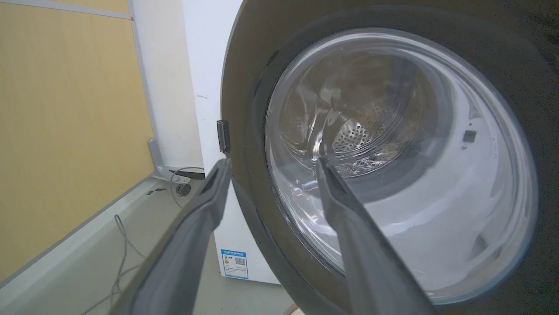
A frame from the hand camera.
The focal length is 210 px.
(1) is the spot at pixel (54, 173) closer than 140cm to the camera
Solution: yes
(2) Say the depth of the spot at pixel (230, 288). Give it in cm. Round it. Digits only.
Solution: 60
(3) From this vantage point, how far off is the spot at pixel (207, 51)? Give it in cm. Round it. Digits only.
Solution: 36
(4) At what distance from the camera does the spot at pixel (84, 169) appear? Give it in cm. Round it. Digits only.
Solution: 73
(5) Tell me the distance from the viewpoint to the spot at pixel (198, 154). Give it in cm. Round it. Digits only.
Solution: 107
